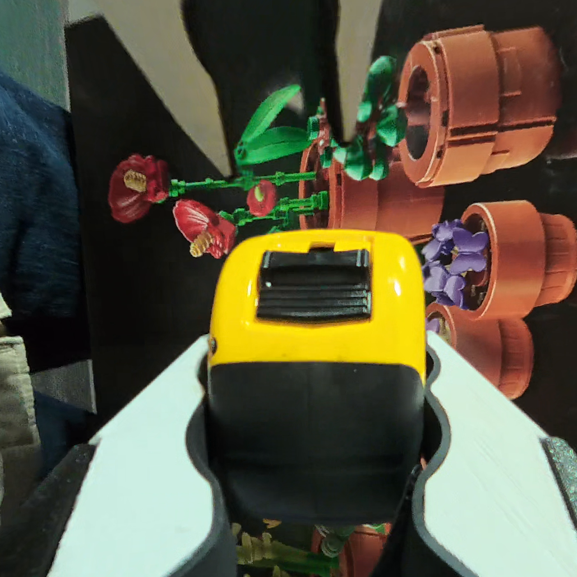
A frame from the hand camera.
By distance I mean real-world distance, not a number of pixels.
The spot at pixel x=462, y=521 and the spot at pixel x=82, y=438 sit about 296 mm from each other.
The spot at pixel x=200, y=268 and the spot at pixel x=135, y=137 sit about 64 mm from each other.
The spot at pixel x=529, y=373 and the spot at pixel x=276, y=185 sit about 119 mm from each other.
The depth of the spot at pixel x=82, y=438 is 301 mm.
Of the spot at pixel x=572, y=281 and the spot at pixel x=462, y=521, the camera is farther from the spot at pixel x=572, y=281.
Out of the spot at pixel x=200, y=268 and the spot at pixel x=529, y=373, the one further from the camera is the spot at pixel x=200, y=268.
Comparing how far the spot at pixel x=135, y=137 and the spot at pixel x=276, y=185 are from the camera, the nearer is the spot at pixel x=276, y=185.
